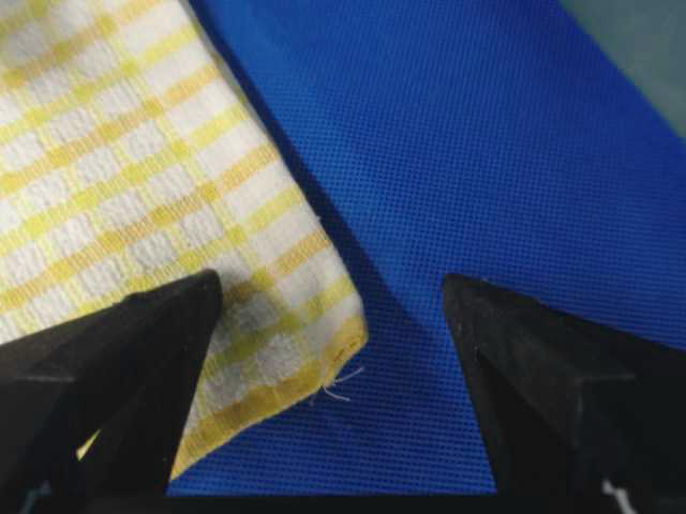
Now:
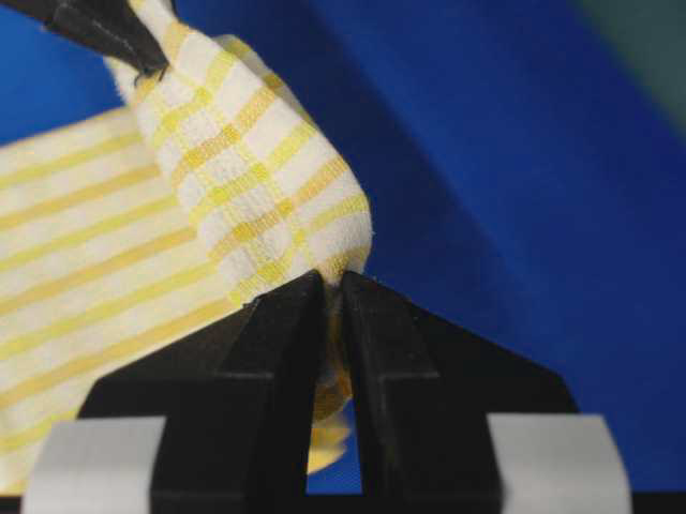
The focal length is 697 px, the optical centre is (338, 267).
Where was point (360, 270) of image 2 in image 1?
moved
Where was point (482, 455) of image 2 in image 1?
on the gripper
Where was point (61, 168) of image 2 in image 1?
out of view
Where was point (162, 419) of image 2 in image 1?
on the gripper
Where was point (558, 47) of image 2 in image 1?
out of view
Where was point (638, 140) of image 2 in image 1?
[503, 35]
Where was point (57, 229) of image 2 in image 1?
out of view
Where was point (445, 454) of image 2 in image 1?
on the gripper
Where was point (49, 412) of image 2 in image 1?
out of view
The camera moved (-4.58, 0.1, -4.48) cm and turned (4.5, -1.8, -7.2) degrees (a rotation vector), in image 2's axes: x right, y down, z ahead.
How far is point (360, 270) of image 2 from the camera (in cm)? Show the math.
In image 1: it moved, so can't triangulate
Estimated depth ~ 15.6 cm
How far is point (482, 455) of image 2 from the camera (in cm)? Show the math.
In image 1: it moves with the camera, so can't triangulate
Estimated depth ~ 7.8 cm
